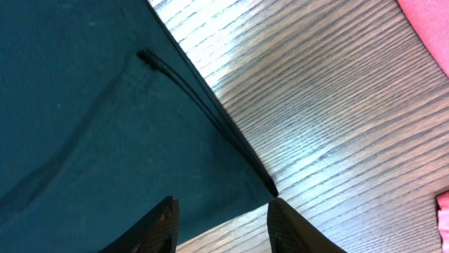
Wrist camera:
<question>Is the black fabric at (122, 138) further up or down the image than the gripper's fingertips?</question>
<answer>up</answer>
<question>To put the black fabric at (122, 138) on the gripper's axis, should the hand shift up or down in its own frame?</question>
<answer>down</answer>
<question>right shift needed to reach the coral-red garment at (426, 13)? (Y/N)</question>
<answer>Y</answer>
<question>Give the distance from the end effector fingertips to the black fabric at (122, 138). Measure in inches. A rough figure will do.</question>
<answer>6</answer>
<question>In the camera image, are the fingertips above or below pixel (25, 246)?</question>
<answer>above</answer>
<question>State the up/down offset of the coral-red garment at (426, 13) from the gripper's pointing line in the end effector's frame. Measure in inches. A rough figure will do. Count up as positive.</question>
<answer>+3</answer>
